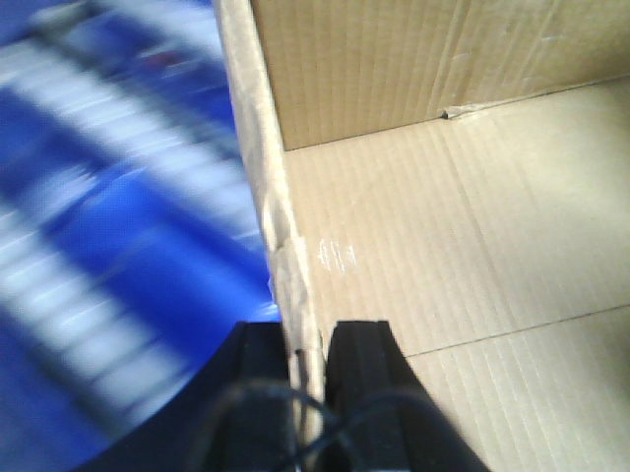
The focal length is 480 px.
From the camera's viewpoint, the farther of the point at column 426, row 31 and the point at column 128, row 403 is the point at column 128, row 403.
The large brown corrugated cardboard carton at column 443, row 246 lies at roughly 12 inches from the camera.
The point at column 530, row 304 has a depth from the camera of 11 inches.
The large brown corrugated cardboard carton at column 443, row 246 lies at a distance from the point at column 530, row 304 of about 2 inches.
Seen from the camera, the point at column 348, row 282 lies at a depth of 11 inches.
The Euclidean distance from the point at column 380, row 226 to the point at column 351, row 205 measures 1 inch.
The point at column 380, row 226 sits 12 inches from the camera.
